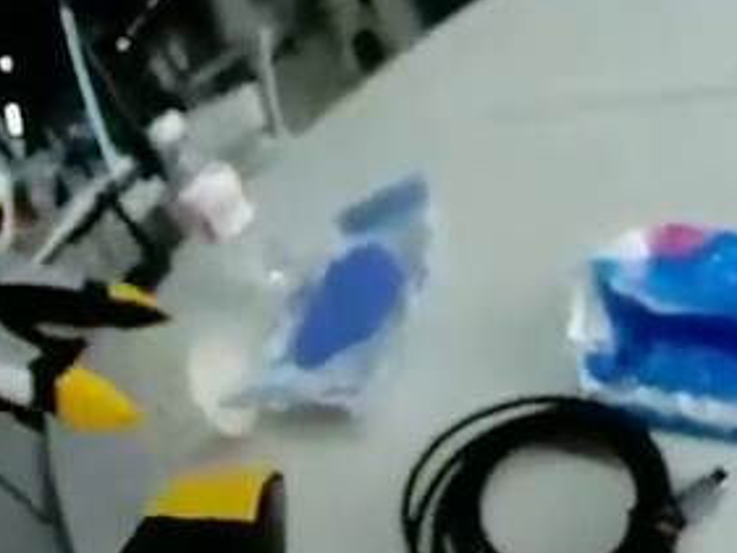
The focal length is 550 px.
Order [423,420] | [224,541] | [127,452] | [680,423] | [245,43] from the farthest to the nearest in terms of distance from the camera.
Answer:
[245,43] → [127,452] → [423,420] → [680,423] → [224,541]

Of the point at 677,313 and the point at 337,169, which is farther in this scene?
the point at 337,169

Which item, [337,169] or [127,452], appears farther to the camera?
[337,169]

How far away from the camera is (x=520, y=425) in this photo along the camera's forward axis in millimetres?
225

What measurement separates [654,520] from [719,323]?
0.087m

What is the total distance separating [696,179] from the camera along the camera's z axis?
0.286 meters

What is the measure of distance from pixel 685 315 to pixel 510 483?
4.06 inches

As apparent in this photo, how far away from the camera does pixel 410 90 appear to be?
76.3 centimetres

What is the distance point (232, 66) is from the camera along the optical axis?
15.572 feet

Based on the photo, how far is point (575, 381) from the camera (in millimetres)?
239

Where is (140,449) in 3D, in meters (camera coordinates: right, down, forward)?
(-0.201, 0.145, 0.429)

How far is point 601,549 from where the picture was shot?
174 mm

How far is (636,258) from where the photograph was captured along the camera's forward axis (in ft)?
0.802

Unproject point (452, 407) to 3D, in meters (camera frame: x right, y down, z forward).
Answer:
(0.040, 0.066, 0.273)

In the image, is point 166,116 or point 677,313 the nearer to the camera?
point 677,313

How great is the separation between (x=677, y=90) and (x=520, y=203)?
0.164 metres

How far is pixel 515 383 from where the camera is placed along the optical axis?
26.1cm

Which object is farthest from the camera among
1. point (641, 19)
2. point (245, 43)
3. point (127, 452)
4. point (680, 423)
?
point (245, 43)

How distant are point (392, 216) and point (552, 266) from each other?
16.3 cm

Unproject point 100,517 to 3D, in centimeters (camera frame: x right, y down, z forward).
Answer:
(-23.1, 19.4, 38.8)

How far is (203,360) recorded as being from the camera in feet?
1.182

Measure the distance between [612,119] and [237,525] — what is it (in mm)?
407

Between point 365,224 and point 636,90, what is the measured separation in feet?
0.835
